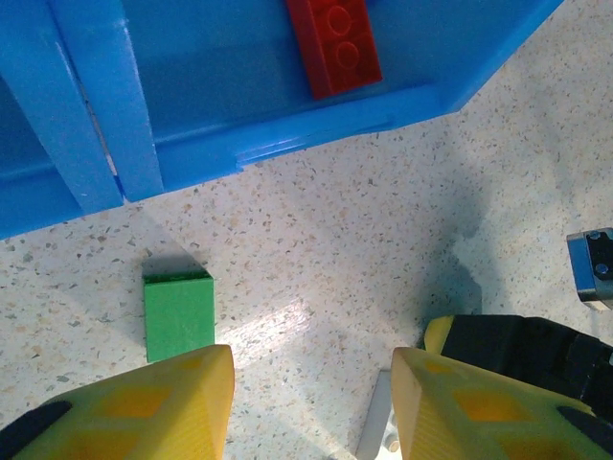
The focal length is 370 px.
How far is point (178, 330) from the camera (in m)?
0.175
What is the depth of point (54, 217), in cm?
11.3
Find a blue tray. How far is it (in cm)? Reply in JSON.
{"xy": [288, 129], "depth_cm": 14.2}
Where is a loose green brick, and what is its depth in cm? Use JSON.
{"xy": [179, 317], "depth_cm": 17.4}
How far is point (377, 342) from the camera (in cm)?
25.1
